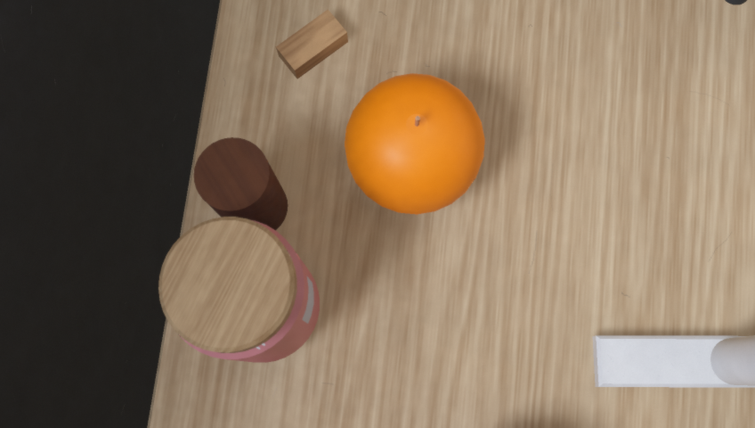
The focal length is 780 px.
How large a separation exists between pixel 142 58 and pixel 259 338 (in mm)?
603

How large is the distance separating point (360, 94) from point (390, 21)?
5.4 cm

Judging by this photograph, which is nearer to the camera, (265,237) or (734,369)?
(265,237)

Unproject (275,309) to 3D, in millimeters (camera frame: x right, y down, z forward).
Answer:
(-47, 44, 363)

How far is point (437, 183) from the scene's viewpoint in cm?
43.3

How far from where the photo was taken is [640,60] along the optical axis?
514 millimetres

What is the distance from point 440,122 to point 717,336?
21.2 cm

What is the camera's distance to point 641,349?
1.523 feet

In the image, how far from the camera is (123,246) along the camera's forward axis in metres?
0.88

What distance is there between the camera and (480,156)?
0.45 meters

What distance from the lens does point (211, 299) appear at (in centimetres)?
36.4

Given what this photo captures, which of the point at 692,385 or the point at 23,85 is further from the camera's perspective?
the point at 23,85

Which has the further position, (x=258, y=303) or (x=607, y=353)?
(x=607, y=353)

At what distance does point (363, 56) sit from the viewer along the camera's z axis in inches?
20.32

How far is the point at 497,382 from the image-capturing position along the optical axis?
47.3cm

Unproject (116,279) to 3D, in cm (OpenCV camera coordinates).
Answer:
(-29.2, 7.3, 87.4)

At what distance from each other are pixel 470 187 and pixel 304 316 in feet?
0.49
